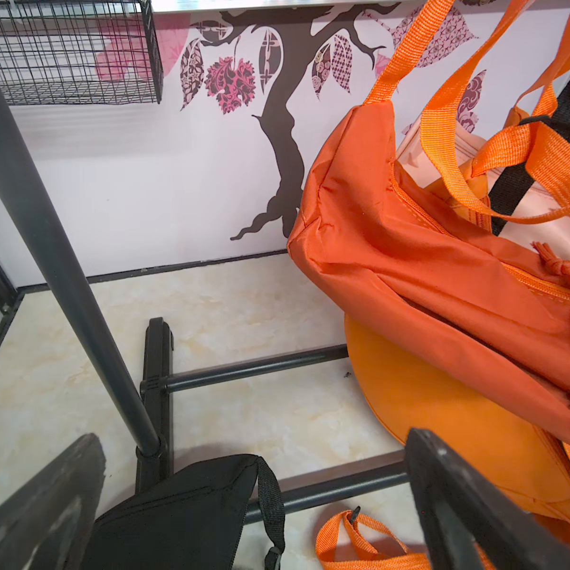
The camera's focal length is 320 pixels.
Does pointing the jaws straight at the black bag seen at [175, 525] require an upward or a downward shift in the gripper camera image? down
Report the distance the black bag seen at [175, 525] lies ahead of the fingertips along the gripper's heading. Measure in centimeters. A rough figure will do. 10 centimeters
Looking at the image, how far left or right of the fingertips is the black bag seen at [175, 525] in centimeters? A rough figure will do. left by 7 centimeters
